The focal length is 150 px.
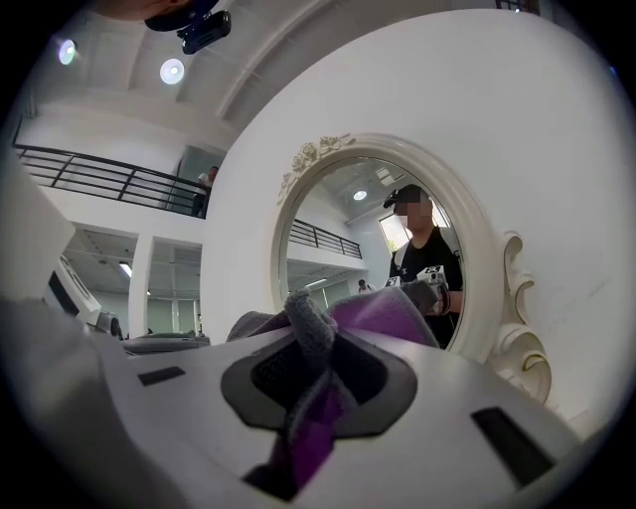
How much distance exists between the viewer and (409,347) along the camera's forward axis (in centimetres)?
6.7

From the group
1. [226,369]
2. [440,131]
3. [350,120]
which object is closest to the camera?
[226,369]

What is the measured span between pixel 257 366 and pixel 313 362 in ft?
0.14

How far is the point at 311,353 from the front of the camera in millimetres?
79

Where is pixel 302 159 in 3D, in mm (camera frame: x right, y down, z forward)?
(-54, -273, 399)

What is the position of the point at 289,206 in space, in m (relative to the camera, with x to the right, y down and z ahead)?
(-0.102, -0.151, 0.473)

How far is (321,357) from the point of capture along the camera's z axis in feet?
0.26

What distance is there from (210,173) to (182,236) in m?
1.67

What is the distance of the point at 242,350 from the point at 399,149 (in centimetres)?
34.8

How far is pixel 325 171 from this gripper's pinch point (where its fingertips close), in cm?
42.7

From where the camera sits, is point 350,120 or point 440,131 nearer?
point 440,131

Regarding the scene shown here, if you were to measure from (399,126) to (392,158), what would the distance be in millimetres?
73

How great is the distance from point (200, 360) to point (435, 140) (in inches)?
14.65

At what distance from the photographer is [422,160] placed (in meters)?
0.20

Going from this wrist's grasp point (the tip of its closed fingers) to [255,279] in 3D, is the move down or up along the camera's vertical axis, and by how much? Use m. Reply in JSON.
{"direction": "down", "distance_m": 0.046}

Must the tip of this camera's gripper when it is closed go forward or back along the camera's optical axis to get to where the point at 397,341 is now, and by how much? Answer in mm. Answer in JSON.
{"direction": "back", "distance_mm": 32}

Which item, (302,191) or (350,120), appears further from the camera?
(302,191)

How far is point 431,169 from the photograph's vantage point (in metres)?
0.19

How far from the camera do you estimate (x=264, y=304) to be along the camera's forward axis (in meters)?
0.45

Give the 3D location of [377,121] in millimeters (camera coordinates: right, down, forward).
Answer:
(125, -294, 264)

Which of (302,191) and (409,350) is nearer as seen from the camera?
(409,350)

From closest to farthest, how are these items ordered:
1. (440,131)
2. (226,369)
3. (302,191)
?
(226,369)
(440,131)
(302,191)

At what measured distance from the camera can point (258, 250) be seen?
541 mm

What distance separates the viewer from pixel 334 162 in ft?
1.24

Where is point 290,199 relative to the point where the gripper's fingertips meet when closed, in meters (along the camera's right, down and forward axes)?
(-0.091, -0.224, 0.357)

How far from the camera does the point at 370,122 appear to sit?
275mm

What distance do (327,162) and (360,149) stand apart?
0.359 feet
